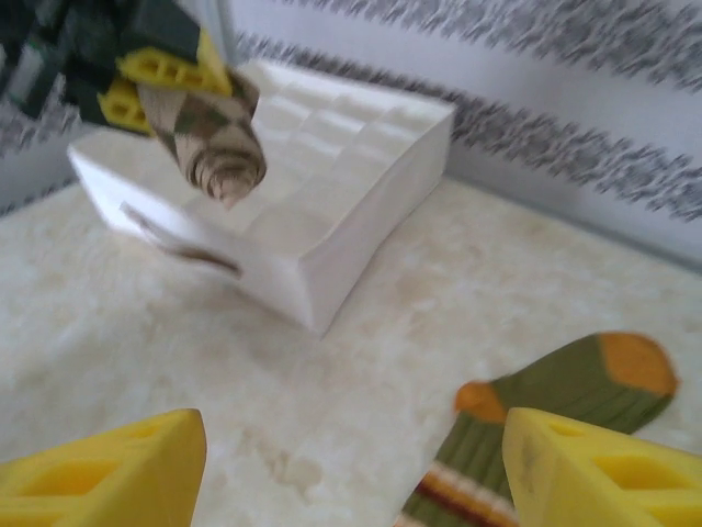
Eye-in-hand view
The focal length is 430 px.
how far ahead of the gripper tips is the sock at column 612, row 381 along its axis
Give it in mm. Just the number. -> 218
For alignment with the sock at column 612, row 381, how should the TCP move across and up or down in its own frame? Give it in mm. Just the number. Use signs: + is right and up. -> [+225, -175]
